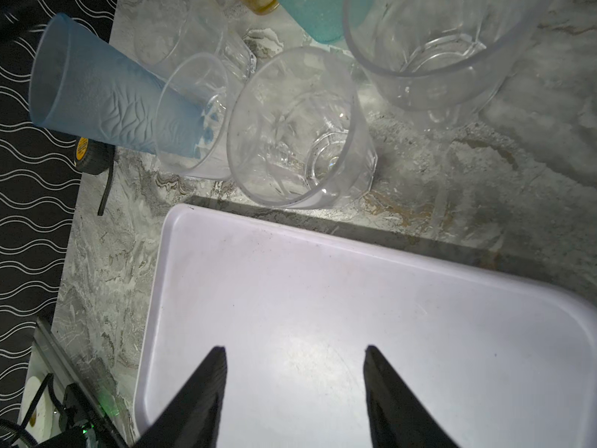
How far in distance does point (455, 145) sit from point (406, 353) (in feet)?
0.45

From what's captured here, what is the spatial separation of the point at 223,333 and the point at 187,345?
5.8 centimetres

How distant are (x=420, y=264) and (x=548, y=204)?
77 millimetres

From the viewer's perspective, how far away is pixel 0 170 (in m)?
0.43

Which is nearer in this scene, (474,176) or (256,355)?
(474,176)

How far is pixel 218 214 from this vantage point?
26.9 cm

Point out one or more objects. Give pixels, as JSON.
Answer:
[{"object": "blue glass", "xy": [103, 96]}]

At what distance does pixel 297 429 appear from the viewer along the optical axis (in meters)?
0.21

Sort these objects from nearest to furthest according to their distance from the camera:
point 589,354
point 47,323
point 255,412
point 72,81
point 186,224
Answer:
1. point 589,354
2. point 72,81
3. point 255,412
4. point 186,224
5. point 47,323

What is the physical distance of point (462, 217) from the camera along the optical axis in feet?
0.55

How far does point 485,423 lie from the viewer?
0.504 ft

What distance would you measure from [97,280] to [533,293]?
1.719ft

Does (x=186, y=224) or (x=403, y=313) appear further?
(x=186, y=224)

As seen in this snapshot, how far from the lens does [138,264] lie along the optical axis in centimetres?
34.5

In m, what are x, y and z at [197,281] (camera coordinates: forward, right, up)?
(0.285, -0.115, -0.061)

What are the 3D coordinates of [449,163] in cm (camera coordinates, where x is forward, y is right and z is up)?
(17.4, 10.5, 3.9)

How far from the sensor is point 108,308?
376mm

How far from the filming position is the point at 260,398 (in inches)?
9.19
